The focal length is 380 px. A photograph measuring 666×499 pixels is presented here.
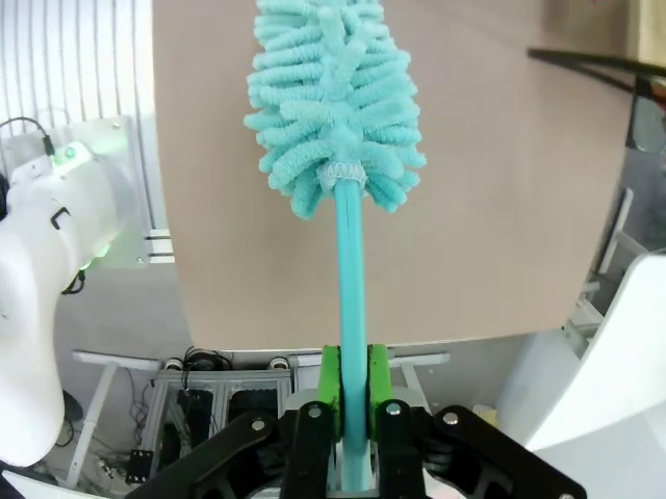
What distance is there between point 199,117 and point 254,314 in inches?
9.88

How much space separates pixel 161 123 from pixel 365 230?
25.1 centimetres

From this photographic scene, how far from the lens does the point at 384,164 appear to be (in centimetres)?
14.2

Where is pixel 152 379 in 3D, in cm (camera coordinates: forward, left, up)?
(171.4, 85.7, -60.0)

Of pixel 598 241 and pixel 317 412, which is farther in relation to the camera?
pixel 598 241

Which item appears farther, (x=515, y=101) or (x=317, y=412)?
(x=515, y=101)

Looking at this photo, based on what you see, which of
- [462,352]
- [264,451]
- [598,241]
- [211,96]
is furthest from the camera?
[462,352]

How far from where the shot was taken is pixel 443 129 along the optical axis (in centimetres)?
36.3

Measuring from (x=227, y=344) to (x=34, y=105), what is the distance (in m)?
0.485

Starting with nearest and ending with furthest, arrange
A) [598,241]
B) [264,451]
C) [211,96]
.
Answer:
1. [264,451]
2. [211,96]
3. [598,241]

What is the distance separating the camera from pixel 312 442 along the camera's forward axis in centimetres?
9.2

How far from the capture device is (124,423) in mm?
1897

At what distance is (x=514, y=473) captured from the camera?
73 millimetres

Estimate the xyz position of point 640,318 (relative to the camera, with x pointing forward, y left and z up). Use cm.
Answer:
(52.2, -59.0, -10.8)

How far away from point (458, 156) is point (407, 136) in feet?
0.861

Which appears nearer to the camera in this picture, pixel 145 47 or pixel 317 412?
pixel 317 412

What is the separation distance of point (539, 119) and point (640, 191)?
57.83 inches

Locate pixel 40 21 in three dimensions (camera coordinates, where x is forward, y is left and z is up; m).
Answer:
(0.363, 0.425, 0.360)

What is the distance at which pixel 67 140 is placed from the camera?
474 millimetres

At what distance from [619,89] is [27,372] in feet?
2.287

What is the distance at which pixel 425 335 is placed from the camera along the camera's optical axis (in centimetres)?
49.9

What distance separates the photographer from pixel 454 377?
1.837 m

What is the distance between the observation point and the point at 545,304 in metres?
0.478
